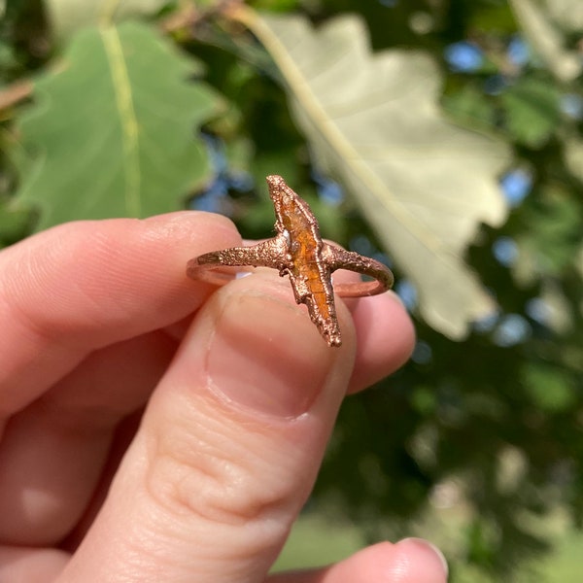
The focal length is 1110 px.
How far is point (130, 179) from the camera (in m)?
0.140
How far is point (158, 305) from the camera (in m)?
0.128
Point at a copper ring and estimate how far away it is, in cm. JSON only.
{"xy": [274, 258], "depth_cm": 11.0}
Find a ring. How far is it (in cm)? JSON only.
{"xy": [297, 260], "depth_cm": 11.0}
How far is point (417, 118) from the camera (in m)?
0.162
